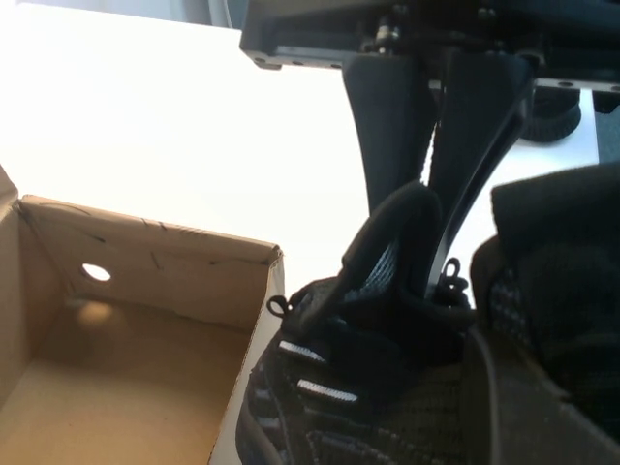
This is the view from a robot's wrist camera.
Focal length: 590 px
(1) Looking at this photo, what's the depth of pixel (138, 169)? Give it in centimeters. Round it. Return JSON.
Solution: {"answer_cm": 65}
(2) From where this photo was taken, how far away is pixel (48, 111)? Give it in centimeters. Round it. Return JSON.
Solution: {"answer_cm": 71}
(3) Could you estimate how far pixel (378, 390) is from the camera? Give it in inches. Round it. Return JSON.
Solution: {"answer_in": 6}
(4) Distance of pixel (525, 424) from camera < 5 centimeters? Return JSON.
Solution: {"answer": false}
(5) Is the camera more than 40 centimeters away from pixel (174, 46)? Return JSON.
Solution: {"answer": true}
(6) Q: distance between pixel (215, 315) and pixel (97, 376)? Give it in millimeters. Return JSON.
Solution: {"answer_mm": 107}
